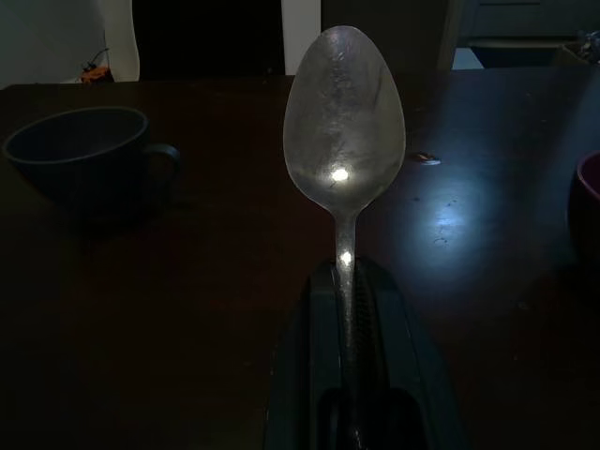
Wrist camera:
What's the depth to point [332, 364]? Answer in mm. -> 69 mm
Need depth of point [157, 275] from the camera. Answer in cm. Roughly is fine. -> 24 cm
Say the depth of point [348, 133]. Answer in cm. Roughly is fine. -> 12 cm
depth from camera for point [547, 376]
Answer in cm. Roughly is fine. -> 19 cm
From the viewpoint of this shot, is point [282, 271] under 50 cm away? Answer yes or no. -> yes
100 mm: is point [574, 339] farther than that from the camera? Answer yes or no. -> yes
